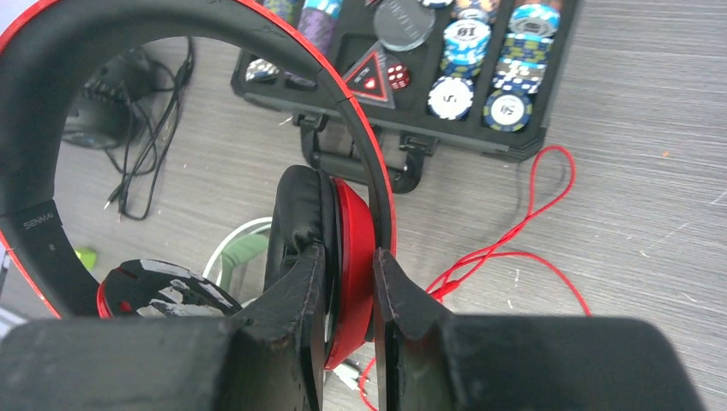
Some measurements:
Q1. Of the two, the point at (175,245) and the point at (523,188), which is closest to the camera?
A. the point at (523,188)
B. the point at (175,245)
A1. A. the point at (523,188)

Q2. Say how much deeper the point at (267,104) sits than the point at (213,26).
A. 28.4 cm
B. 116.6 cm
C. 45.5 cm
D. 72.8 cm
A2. A. 28.4 cm

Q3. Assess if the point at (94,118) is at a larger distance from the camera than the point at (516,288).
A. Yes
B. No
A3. A. Yes

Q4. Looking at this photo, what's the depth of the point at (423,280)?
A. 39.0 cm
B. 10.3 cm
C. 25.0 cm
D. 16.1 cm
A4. A. 39.0 cm

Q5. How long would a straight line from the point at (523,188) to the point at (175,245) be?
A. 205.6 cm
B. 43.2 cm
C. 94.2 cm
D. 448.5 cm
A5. B. 43.2 cm

